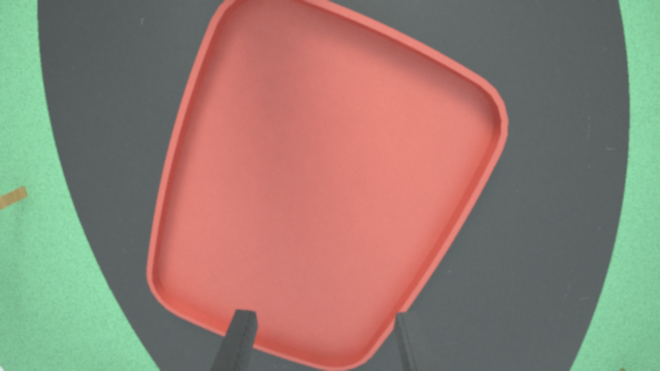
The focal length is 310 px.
(1) How far does the arm still need to advance before the fingertips are even with the tray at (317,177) in mm? Tell me briefly.
Solution: Roughly 95 mm.
(2) Self-check: in my camera frame, up or down to aim at the tray? Answer in a sentence.
Solution: It's up.
(3) Move the end effector until it points at the point at (464,115) — how far in each direction, sideways and vertical in mm? Tell me briefly.
Solution: About 96 mm right and 86 mm up.
(4) What's the sideways correction so the jaws line up with the tray in mm? Tell me briefly.
Solution: Maybe 7 mm left.
(5) where's the point at (437,195) from the tool tip, lateral vertical and depth
I need it in mm. Reply in plain English.
Solution: 80 mm right, 28 mm up and 92 mm forward in the hand's frame.
(6) Looking at the image, how far left or right of the fingertips is the point at (569,249) in mm? Tell me briefly.
Solution: Roughly 235 mm right for the point at (569,249).
